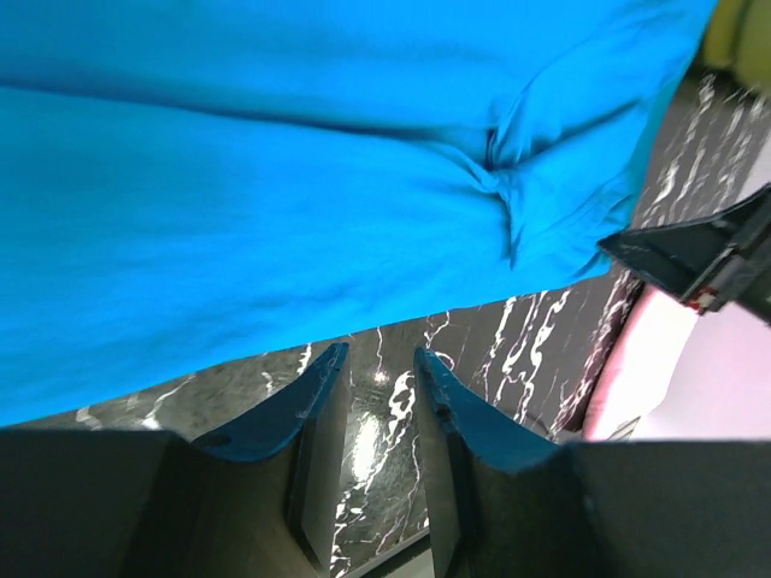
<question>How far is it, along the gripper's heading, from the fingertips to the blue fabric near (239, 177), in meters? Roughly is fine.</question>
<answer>0.07 meters</answer>
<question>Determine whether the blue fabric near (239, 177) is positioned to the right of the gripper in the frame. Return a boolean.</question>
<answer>False</answer>
